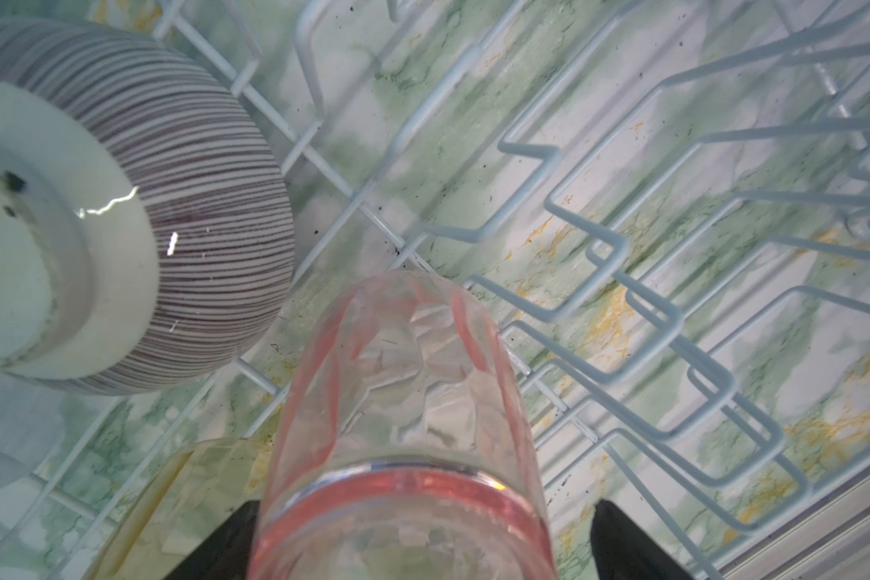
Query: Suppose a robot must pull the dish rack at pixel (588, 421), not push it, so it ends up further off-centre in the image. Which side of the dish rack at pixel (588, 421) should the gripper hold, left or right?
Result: right
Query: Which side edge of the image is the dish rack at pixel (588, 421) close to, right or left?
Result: right
